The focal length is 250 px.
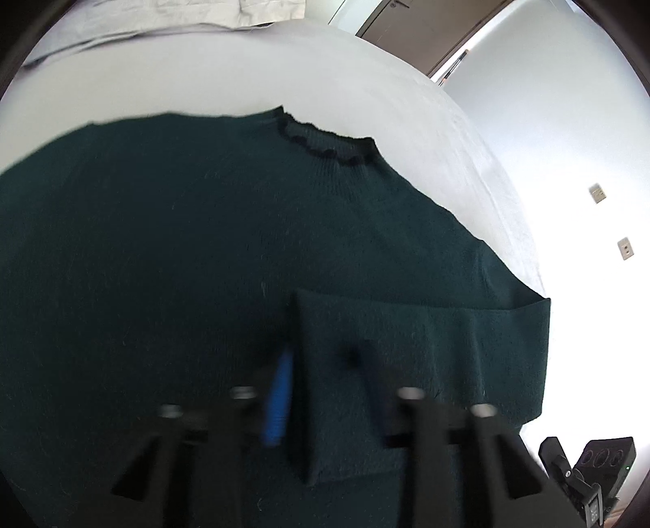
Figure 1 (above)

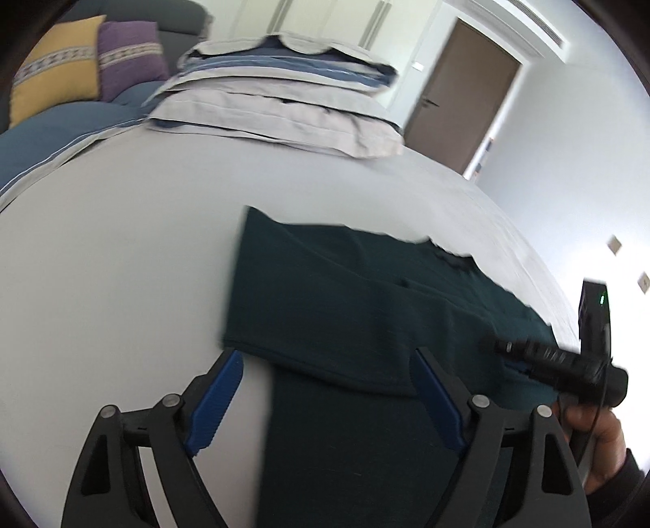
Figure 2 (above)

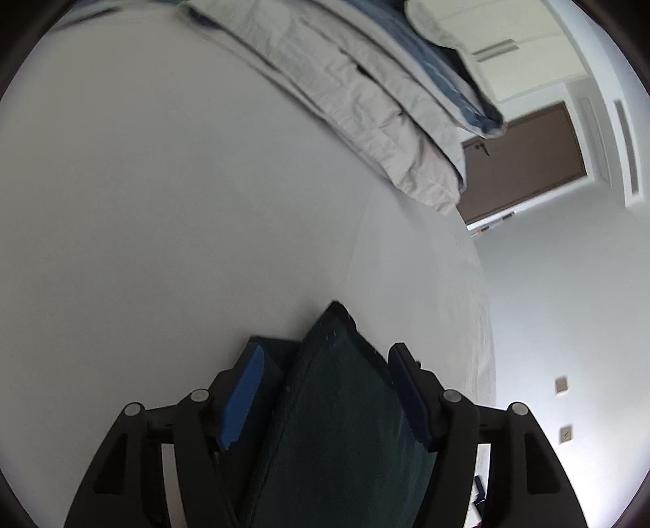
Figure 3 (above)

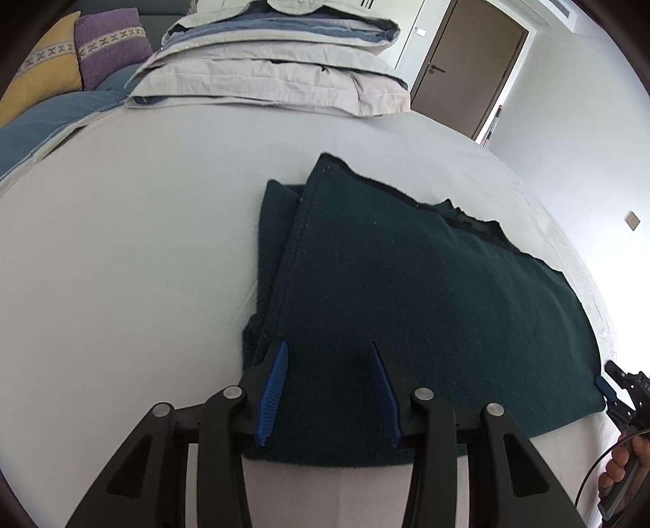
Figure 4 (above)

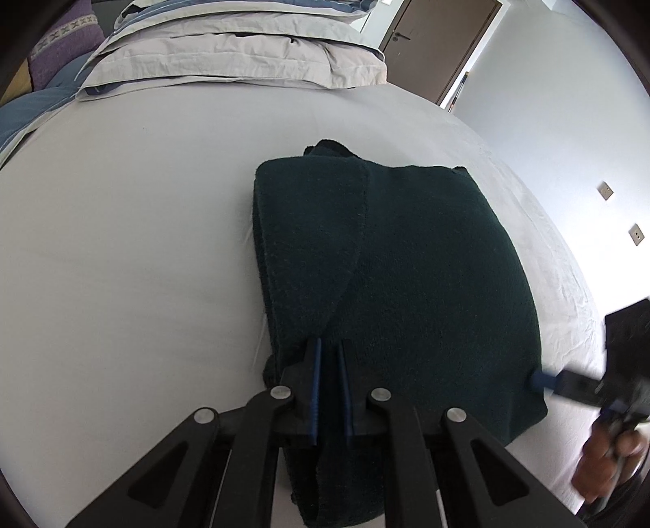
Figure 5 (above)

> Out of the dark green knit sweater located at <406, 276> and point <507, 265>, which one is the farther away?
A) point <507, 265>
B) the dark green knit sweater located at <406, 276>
A)
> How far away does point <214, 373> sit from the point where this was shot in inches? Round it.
5 inches.
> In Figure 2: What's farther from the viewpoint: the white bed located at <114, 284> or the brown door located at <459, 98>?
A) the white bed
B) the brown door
B)
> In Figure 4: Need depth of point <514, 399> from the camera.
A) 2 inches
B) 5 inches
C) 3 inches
B)
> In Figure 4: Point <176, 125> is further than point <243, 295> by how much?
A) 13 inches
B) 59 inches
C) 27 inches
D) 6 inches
D)
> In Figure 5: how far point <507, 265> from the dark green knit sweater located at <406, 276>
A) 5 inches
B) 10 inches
A)
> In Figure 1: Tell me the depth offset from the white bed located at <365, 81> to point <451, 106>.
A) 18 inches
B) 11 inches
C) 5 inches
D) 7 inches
B)
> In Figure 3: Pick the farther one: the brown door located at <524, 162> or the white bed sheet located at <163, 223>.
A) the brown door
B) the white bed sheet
A)
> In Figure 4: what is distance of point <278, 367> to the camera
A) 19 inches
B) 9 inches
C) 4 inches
C)
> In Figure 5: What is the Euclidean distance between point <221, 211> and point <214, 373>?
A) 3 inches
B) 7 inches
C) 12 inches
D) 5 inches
D)
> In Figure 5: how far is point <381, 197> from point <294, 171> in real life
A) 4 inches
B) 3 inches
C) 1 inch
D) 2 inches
B)
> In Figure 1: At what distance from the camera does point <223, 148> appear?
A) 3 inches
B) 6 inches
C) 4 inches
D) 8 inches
B)
